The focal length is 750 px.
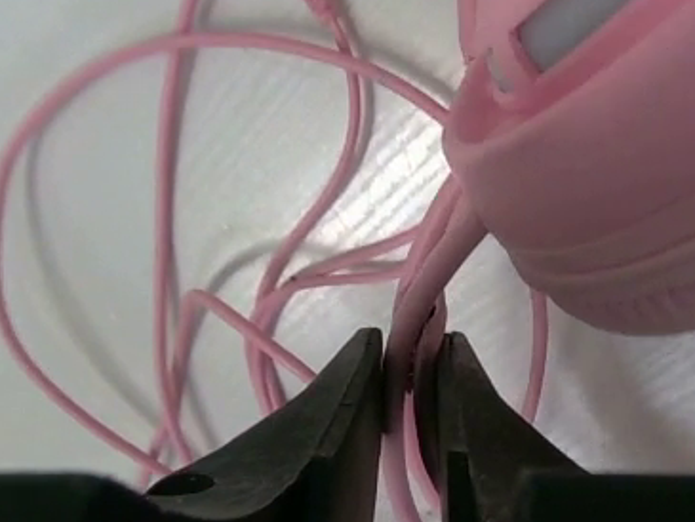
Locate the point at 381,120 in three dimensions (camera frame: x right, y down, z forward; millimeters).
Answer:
(10, -39, 206)

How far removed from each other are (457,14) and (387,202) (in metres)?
0.055

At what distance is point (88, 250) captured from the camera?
257mm

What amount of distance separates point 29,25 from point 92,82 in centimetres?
2.6

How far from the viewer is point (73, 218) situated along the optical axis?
0.255m

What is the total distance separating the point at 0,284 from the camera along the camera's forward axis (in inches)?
10.89

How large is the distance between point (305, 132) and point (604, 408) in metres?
0.117

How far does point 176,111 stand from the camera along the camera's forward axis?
9.00 inches

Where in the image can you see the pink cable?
(427,261)

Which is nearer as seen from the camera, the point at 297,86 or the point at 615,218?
the point at 615,218

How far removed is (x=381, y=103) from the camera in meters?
0.205

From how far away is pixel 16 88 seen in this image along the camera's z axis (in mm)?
247

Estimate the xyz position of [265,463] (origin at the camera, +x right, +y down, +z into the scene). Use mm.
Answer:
(-9, 22, 84)

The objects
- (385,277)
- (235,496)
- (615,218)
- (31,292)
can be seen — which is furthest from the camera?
(31,292)

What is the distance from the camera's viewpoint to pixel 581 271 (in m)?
0.115

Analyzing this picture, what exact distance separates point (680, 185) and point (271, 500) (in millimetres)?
69

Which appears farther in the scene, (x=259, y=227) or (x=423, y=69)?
(x=259, y=227)

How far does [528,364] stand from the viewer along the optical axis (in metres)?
0.214
